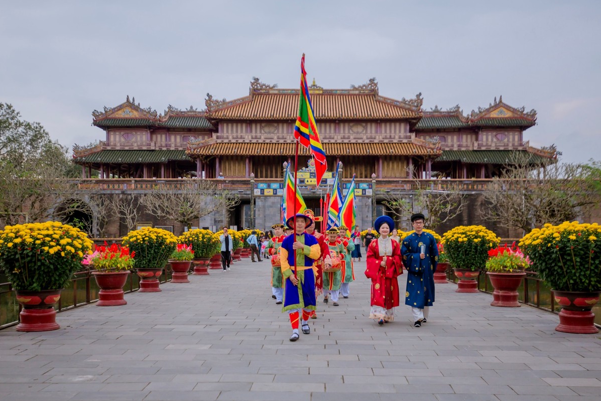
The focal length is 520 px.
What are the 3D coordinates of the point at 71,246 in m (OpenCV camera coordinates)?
(-3.24, 0.65, 7.36)

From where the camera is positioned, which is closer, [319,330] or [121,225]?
[319,330]

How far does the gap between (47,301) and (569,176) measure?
2547 cm

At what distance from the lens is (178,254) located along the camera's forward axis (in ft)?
46.7

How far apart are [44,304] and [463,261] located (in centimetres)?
836

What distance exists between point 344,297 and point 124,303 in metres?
4.49

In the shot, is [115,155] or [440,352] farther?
[115,155]

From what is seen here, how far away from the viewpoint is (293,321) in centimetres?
667

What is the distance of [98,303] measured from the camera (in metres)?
9.80

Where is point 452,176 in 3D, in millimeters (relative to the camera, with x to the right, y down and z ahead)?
(12700, -1981, 43362)

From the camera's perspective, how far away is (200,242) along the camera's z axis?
16207 millimetres

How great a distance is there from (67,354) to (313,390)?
9.85 feet

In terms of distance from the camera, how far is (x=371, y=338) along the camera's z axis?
6703 millimetres

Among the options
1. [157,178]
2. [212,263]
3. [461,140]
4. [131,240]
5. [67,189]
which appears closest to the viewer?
[131,240]

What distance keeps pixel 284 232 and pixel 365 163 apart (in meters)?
28.2

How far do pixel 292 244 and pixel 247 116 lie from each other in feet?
107

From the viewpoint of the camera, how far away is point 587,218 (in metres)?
32.8

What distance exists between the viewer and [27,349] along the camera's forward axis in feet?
19.8

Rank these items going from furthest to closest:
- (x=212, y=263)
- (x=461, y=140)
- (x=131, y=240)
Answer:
(x=461, y=140) → (x=212, y=263) → (x=131, y=240)

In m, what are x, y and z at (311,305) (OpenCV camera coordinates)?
(0.15, 1.43, 7.05)

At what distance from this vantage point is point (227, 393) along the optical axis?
435cm

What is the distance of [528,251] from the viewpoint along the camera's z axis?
739 cm

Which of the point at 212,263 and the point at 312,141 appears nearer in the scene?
the point at 312,141
